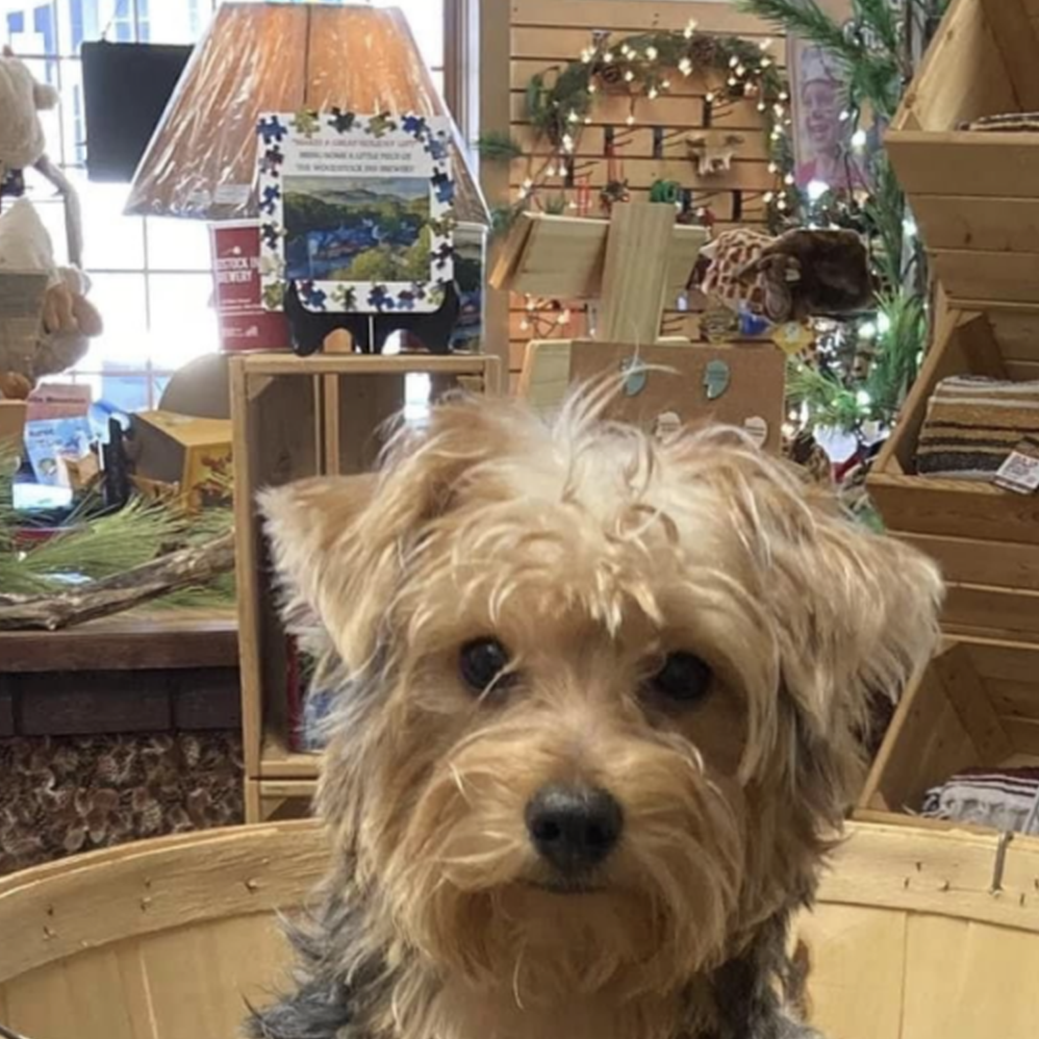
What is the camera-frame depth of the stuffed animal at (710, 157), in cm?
728.1
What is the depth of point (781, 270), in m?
3.576
